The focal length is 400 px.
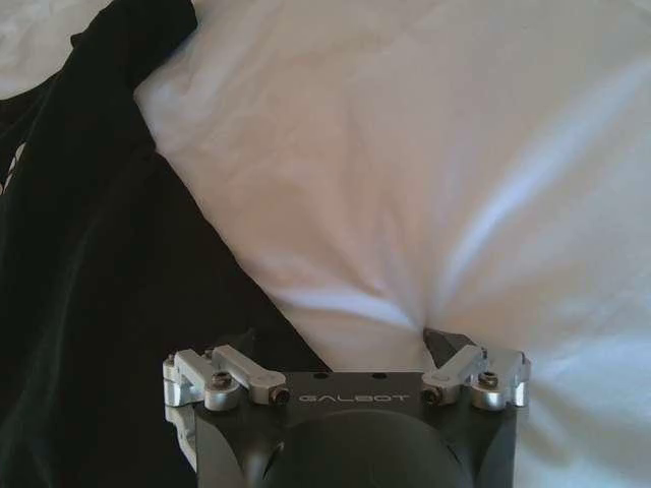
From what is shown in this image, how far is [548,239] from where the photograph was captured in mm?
223

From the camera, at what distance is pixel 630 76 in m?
0.181

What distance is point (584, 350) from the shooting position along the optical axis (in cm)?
20.1

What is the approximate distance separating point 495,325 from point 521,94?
0.147 m

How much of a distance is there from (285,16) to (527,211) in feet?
0.879

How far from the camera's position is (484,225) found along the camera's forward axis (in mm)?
235

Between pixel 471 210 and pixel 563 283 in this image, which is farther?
pixel 471 210

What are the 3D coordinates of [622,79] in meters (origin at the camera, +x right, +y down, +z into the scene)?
(0.138, -0.076, 0.182)

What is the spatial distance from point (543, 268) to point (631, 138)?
0.251 feet

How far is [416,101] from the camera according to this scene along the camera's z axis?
0.281 metres

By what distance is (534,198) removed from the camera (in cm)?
23.1

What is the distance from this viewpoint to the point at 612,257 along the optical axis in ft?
0.687

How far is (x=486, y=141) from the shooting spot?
0.250 m

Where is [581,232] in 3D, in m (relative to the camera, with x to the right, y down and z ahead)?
(0.143, -0.007, 0.219)

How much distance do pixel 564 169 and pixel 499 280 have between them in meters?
0.075

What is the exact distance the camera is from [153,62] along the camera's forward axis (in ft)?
1.339

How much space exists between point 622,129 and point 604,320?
9.4 centimetres

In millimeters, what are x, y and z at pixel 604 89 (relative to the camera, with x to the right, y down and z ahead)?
(131, -72, 183)

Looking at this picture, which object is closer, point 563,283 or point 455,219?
point 563,283
